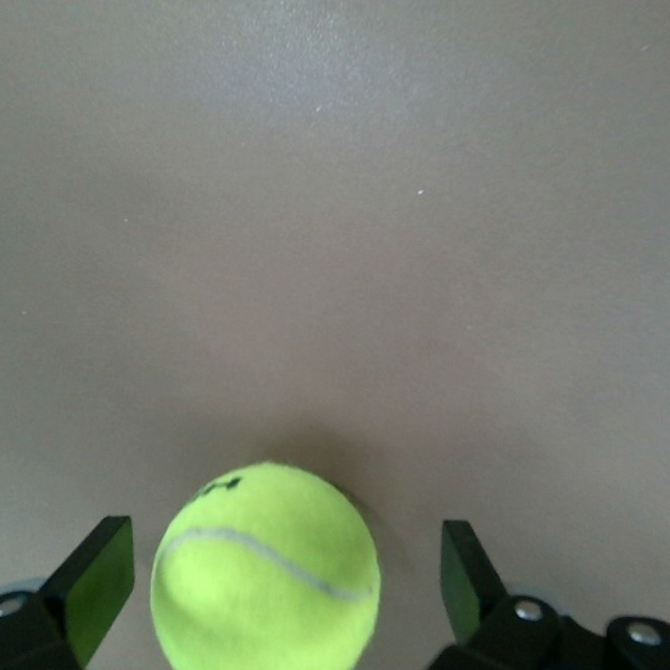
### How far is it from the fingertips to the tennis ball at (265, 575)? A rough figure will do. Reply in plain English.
Right now, the tennis ball at (265, 575) is 0.03 m from the gripper tips.

